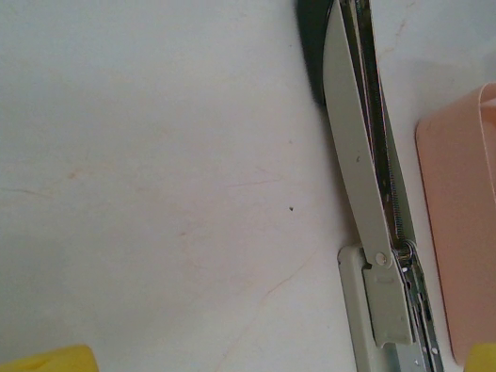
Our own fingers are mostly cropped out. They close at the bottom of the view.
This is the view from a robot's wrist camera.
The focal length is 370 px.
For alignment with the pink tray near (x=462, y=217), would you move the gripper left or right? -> right
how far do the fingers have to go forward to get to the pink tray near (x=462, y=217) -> approx. 12.4 centimeters
